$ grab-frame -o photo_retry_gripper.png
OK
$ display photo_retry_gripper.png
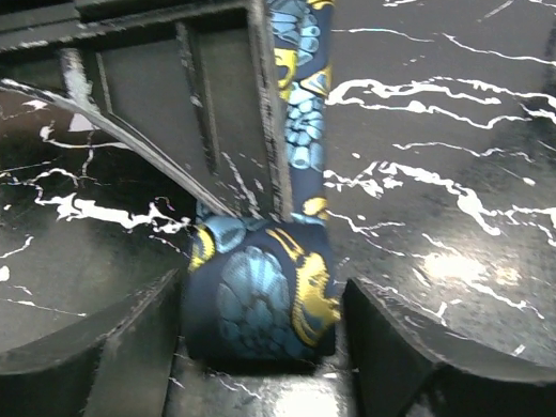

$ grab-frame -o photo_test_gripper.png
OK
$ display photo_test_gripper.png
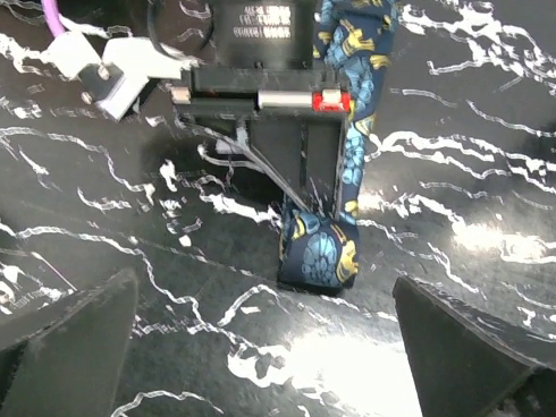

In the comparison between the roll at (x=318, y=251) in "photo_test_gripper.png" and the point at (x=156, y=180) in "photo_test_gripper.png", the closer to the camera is the roll at (x=318, y=251) in "photo_test_gripper.png".
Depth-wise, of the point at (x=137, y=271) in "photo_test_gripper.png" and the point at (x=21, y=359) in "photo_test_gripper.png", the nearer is the point at (x=21, y=359) in "photo_test_gripper.png".
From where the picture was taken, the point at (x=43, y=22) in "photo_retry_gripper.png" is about 119 millimetres away.
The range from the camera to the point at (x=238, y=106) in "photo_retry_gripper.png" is 133 millimetres.
